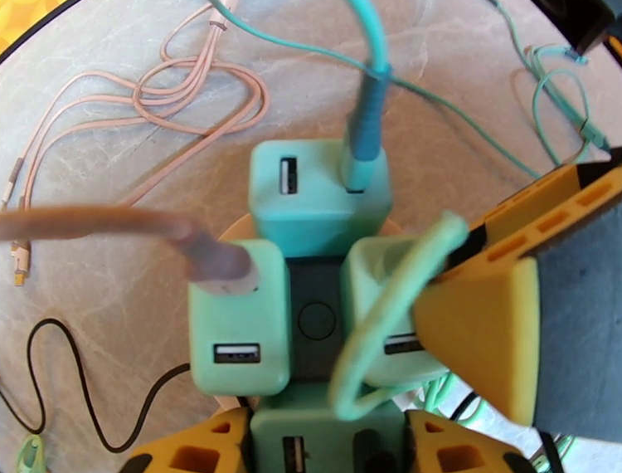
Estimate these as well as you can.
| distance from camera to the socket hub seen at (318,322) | 10.8 centimeters |
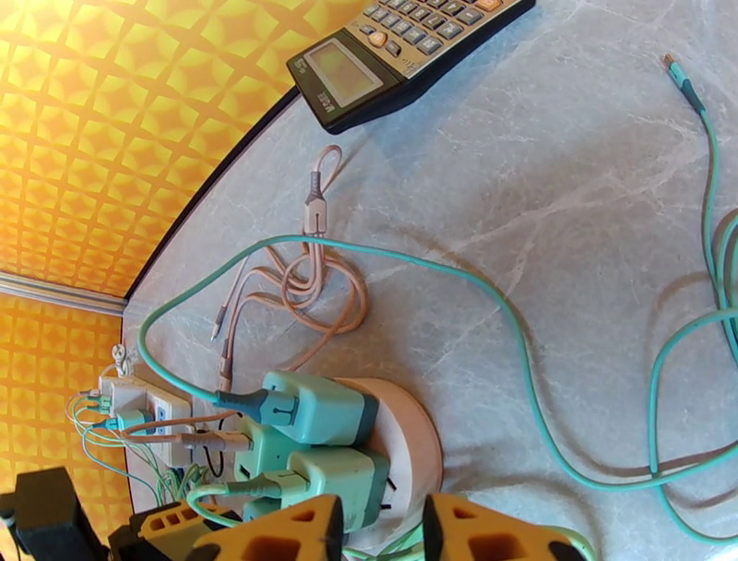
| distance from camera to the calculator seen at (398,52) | 23.3 centimeters |
